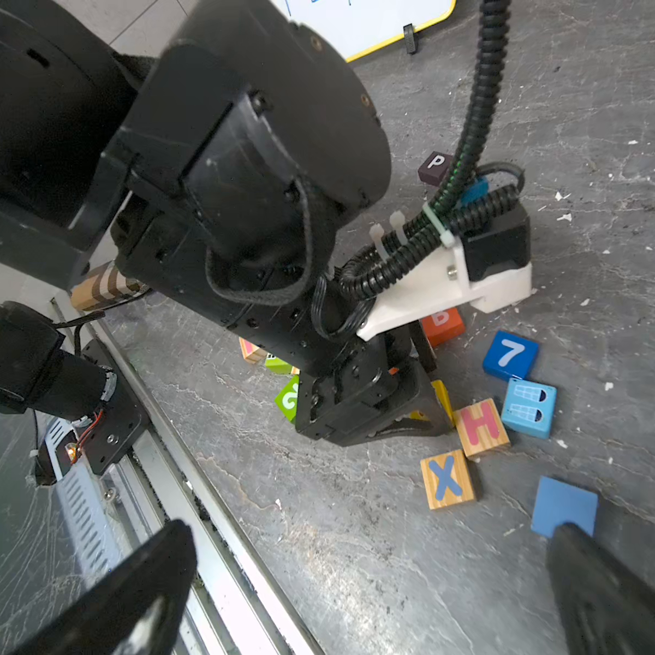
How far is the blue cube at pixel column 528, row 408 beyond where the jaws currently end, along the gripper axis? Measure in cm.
12.7
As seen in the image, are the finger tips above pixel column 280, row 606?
yes
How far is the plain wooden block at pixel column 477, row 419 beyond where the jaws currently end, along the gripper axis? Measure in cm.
13.4
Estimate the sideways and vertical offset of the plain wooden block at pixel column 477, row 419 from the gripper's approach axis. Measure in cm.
6.7 to the right, 7.5 down
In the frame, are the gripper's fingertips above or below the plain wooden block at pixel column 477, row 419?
below
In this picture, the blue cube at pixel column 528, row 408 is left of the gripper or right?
right
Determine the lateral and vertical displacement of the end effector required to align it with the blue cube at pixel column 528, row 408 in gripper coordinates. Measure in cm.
9.6 to the right, 6.0 down
